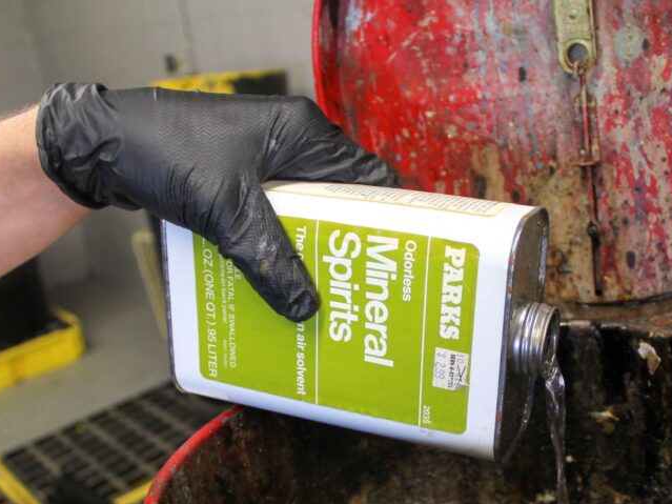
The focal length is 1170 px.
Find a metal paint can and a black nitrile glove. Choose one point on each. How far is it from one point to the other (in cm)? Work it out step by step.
Metal paint can: pixel (377, 316), depth ≈ 55.2 cm
Black nitrile glove: pixel (202, 167), depth ≈ 57.0 cm
Difference in the image plane ≈ 11.2 cm
Depth difference = 57.0 − 55.2 = 1.8 cm
Total distance = √(difference in the image plane² + depth difference²) = √(11.2² + 1.8²) = 11.3 cm
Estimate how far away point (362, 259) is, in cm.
54.6
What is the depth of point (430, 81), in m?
0.681
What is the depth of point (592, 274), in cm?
69.1
